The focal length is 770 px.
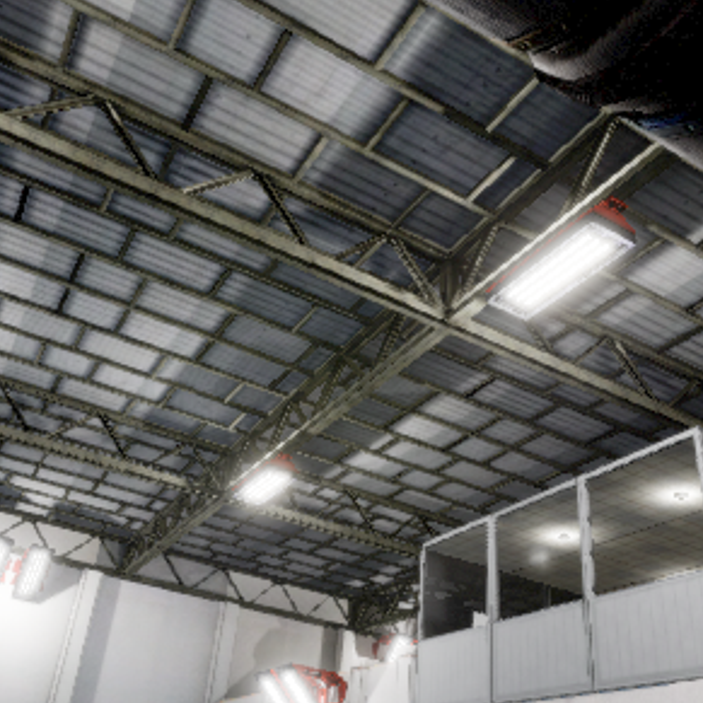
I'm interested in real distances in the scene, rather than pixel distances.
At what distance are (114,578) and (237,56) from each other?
661 inches

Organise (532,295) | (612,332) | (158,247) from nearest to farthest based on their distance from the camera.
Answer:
1. (532,295)
2. (158,247)
3. (612,332)

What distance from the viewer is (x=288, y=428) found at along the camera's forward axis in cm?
1514

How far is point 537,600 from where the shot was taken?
76.1 feet

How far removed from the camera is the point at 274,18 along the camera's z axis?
25.4 ft

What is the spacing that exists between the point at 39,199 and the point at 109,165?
2.56 meters

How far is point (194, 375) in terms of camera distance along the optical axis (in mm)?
13722

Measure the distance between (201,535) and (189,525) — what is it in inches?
165

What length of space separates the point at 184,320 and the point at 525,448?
7.00 metres

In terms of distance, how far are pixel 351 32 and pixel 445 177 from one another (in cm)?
216

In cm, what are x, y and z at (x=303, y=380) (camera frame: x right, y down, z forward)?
(-88, 55, 1356)

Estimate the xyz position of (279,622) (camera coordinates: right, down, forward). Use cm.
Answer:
(-224, 827, 2290)

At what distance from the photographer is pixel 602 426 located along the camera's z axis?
46.0ft

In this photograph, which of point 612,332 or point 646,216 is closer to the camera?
point 646,216

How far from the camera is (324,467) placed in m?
16.5

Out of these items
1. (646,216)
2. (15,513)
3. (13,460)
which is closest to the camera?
(646,216)

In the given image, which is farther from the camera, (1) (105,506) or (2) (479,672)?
(1) (105,506)

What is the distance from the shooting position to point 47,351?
13451 millimetres

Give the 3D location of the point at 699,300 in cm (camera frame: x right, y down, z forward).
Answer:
(475, -65, 1087)

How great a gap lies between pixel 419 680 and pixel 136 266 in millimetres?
8203

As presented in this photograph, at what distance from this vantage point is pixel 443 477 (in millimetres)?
16221

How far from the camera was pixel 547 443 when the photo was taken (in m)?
14.7

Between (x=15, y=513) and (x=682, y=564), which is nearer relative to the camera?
(x=682, y=564)
